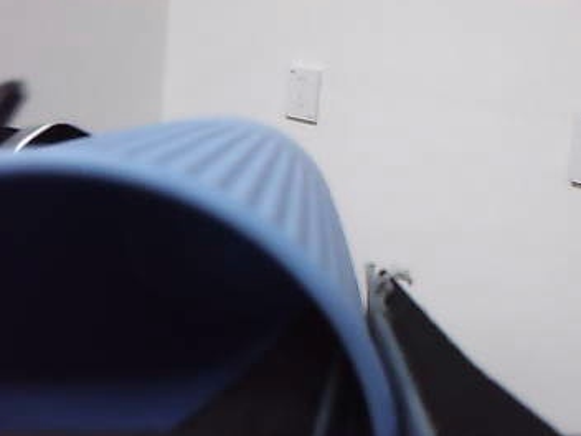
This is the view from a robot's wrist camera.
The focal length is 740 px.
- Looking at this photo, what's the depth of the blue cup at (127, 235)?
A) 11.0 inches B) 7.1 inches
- B
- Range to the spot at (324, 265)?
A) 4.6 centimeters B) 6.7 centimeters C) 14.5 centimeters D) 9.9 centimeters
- D
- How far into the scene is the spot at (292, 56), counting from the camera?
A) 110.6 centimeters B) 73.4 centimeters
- A
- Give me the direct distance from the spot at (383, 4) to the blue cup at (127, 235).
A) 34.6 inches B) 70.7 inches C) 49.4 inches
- A
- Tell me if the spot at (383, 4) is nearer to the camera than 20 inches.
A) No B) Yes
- A
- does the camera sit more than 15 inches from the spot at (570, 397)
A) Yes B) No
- A
